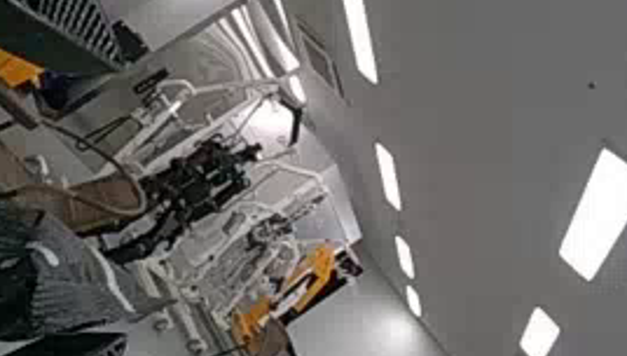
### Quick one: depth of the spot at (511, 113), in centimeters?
Looks like 314.9 centimeters.

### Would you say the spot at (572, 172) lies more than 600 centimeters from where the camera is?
no

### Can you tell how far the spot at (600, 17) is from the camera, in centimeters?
That's 214.3 centimeters.

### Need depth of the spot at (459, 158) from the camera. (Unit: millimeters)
Maybe 4177 millimeters.

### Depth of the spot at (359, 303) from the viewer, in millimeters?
Its depth is about 8040 millimeters.

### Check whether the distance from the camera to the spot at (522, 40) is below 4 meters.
yes

